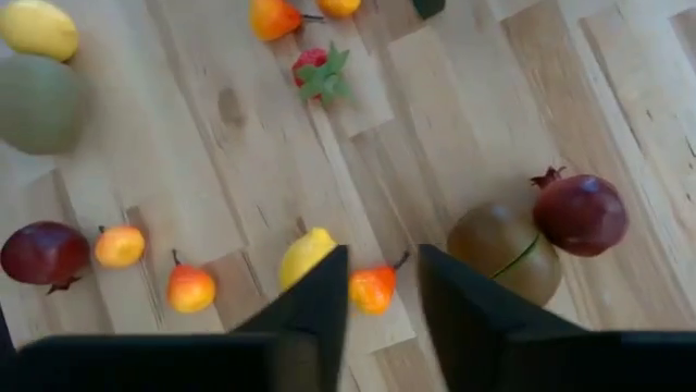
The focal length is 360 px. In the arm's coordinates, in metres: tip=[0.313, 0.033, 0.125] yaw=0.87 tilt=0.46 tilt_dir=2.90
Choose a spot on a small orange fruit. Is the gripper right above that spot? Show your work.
Small orange fruit: at (373, 289)
Spot straight below the gripper: (414, 234)
Error right in the image ≈ -0.023 m
Error up in the image ≈ -0.033 m
Image right, in the arm's axes = (cos(yaw), sin(yaw)) = (cos(0.87), sin(0.87)) = (0.645, 0.764)
Image up, in the arm's axes = (-sin(yaw), cos(yaw)) = (-0.764, 0.645)
Move = error right * image right + error up * image up = -0.023 * (0.645, 0.764) + (-0.033) * (-0.764, 0.645) = (0.010, -0.039) m
Target = tip + move = (0.313, 0.033) + (0.010, -0.039) = (0.323, -0.006) m
Length of the move = sqrt(0.010^2 + (-0.039)^2) = 0.040 m
Lined up (within 0.02 m)? 0.040 >= 0.02, so no
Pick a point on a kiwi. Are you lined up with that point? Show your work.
Kiwi: at (500, 250)
Spot straight below the gripper: (414, 234)
Error right in the image ≈ 0.050 m
Error up in the image ≈ -0.006 m
Image right, in the arm's axes = (cos(yaw), sin(yaw)) = (cos(0.87), sin(0.87)) = (0.645, 0.764)
Image up, in the arm's axes = (-sin(yaw), cos(yaw)) = (-0.764, 0.645)
Move = error right * image right + error up * image up = 0.050 * (0.645, 0.764) + (-0.006) * (-0.764, 0.645) = (0.037, 0.034) m
Target = tip + move = (0.313, 0.033) + (0.037, 0.034) = (0.350, 0.067) m
Length of the move = sqrt(0.037^2 + 0.034^2) = 0.050 m
Lined up (within 0.02 m)? 0.050 >= 0.02, so no
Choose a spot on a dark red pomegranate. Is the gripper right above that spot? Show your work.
Dark red pomegranate: at (580, 212)
Spot straight below the gripper: (414, 234)
Error right in the image ≈ 0.091 m
Error up in the image ≈ 0.015 m
Image right, in the arm's axes = (cos(yaw), sin(yaw)) = (cos(0.87), sin(0.87)) = (0.645, 0.764)
Image up, in the arm's axes = (-sin(yaw), cos(yaw)) = (-0.764, 0.645)
Move = error right * image right + error up * image up = 0.091 * (0.645, 0.764) + 0.015 * (-0.764, 0.645) = (0.047, 0.079) m
Target = tip + move = (0.313, 0.033) + (0.047, 0.079) = (0.360, 0.112) m
Length of the move = sqrt(0.047^2 + 0.079^2) = 0.092 m
Lined up (within 0.02 m)? 0.092 >= 0.02, so no
